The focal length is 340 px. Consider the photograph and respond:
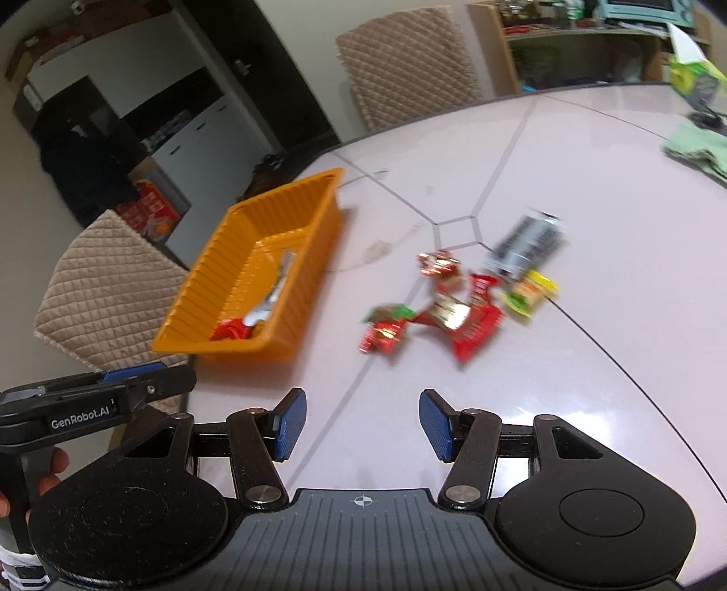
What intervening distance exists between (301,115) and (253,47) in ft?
2.715

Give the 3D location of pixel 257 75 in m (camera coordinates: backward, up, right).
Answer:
(-2.397, 2.151, -0.955)

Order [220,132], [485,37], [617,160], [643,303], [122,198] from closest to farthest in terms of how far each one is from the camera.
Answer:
[643,303] < [617,160] < [485,37] < [122,198] < [220,132]

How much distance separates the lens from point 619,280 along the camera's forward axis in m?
0.234

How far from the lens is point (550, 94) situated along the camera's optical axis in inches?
18.41

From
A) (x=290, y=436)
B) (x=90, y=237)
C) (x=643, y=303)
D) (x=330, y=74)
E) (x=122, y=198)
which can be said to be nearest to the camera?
(x=290, y=436)

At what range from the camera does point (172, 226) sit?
1.983 meters

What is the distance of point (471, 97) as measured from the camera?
96.5cm

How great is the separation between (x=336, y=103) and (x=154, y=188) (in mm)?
1406

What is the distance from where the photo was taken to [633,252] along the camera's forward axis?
0.789 ft

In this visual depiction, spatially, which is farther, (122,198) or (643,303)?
(122,198)

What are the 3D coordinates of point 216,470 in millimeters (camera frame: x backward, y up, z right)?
(-293, -156, -148)

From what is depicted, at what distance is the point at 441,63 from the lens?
89.5cm

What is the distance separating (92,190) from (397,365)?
222.8 centimetres

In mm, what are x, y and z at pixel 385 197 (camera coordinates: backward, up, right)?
(-450, 162, 30)

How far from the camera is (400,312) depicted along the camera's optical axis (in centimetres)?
29.6

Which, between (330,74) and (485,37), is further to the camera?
(330,74)

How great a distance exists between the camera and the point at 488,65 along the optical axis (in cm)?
100.5

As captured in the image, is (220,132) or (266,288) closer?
(266,288)

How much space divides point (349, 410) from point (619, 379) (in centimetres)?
22.1

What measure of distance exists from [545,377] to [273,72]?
10.456 ft

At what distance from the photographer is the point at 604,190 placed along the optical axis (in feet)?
0.967

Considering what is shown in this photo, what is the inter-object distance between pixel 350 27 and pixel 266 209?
3.544 ft
